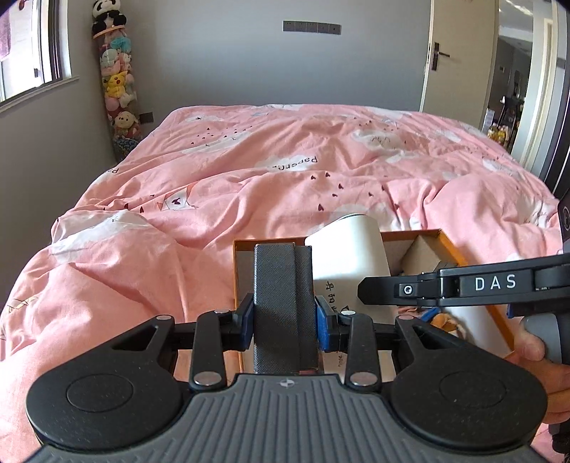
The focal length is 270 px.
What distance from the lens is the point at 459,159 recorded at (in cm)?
82.5

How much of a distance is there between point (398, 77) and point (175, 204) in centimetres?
209.2

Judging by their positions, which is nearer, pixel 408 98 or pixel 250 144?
pixel 250 144

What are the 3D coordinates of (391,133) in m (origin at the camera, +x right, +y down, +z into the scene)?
(0.369, -0.365, 0.834)

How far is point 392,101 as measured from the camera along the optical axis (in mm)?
1898

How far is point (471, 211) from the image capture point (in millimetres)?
381

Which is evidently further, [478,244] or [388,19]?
[388,19]

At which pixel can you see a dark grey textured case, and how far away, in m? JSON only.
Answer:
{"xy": [281, 285], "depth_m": 0.137}

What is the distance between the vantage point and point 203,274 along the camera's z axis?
0.37 m

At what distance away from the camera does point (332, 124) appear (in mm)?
801

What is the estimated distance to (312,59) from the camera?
1.70 meters

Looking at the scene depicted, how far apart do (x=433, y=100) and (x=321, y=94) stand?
3.205 ft

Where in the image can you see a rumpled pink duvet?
(285, 171)

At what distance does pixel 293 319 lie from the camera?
128mm

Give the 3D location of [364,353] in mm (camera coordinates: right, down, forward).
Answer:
(24, 35, 72)

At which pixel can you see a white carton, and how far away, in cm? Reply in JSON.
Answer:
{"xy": [351, 264], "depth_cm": 18.6}

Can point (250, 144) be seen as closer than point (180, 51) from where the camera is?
Yes

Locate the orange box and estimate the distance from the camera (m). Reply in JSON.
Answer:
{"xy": [450, 246], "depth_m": 0.330}

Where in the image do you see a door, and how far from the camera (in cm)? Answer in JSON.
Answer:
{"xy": [460, 57], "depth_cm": 150.1}

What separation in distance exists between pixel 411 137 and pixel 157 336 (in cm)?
104.3

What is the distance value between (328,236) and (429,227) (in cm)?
34.4

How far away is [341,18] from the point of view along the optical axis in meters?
1.47
